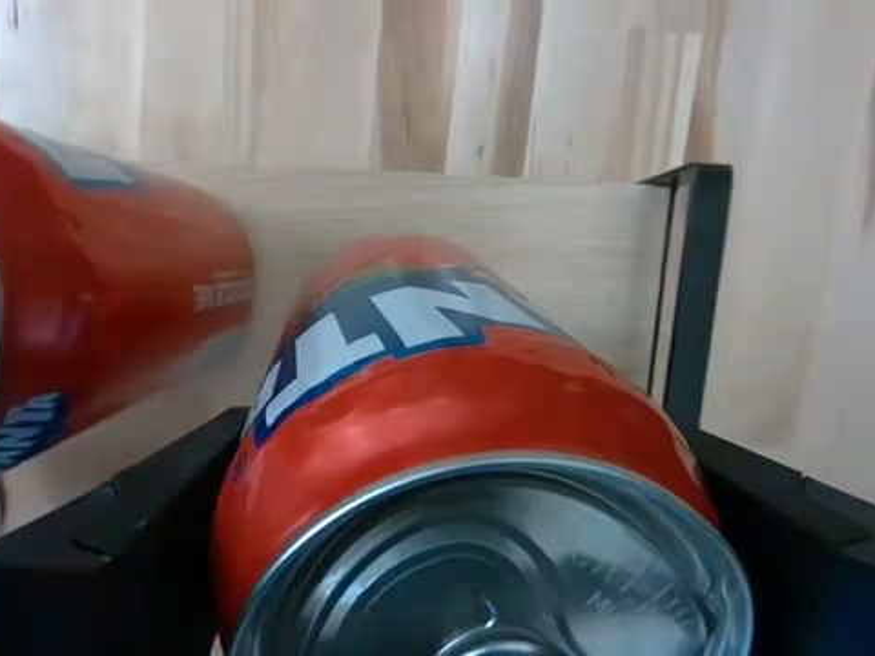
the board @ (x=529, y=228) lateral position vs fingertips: 1.4 inches right
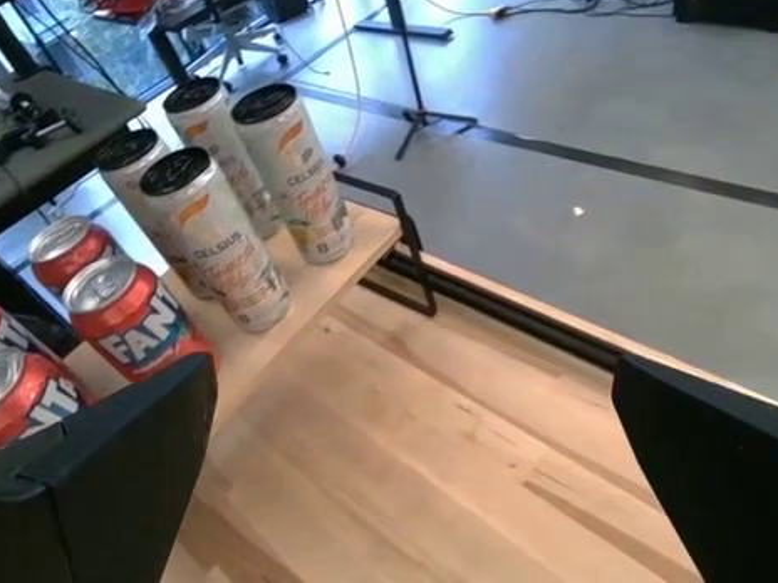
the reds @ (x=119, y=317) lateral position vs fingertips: 7.2 inches left
